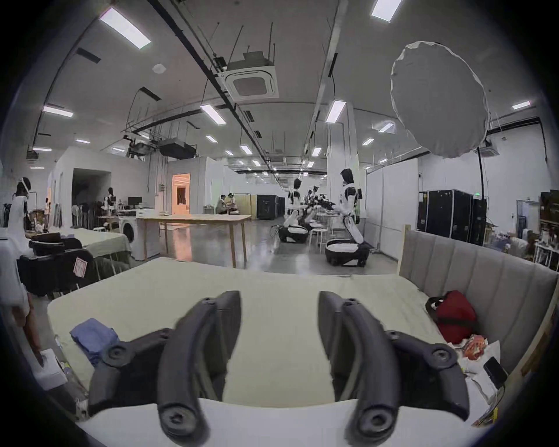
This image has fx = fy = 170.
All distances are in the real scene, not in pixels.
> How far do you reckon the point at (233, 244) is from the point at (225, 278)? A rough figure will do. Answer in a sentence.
Between the point at (233, 244) and the point at (225, 278), the distance is 1.0 m.
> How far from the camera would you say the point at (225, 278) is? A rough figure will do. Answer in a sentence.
The distance between the camera and the point at (225, 278) comes out to 1.0 m.
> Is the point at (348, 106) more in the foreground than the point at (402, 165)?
no
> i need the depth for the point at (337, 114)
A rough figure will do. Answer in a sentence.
In this image, the depth of the point at (337, 114) is roughly 3.6 m.
